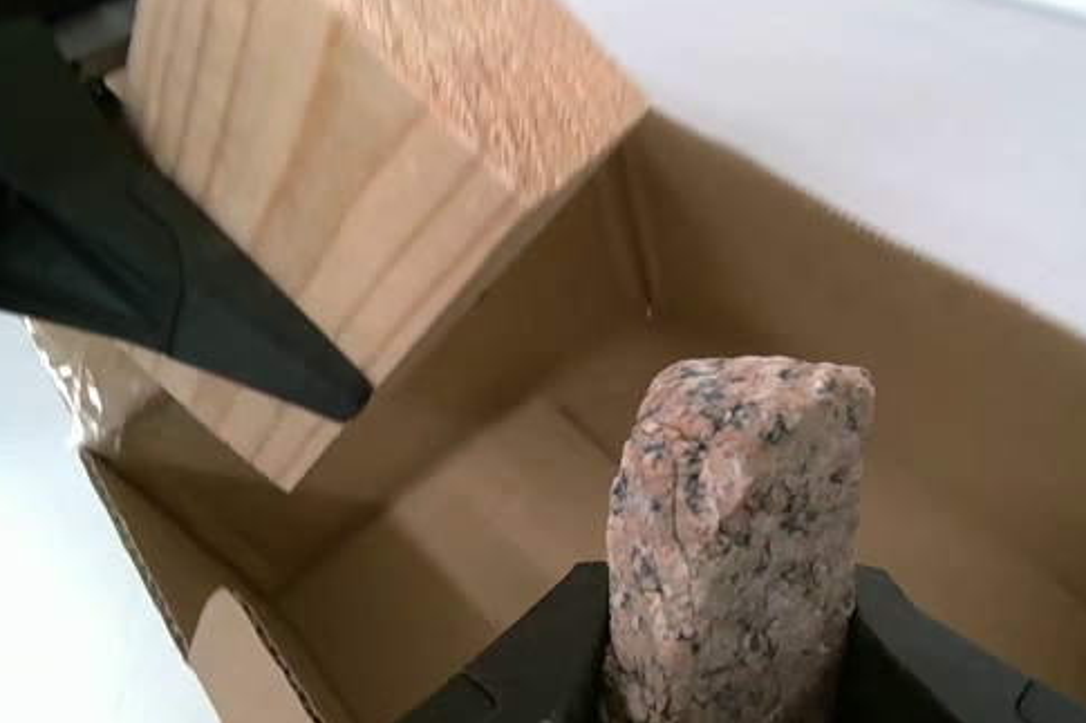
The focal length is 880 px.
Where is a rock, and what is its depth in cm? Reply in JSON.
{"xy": [726, 576], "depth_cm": 7.9}
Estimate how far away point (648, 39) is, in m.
0.505
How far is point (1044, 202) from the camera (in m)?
0.379
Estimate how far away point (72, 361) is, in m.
0.242
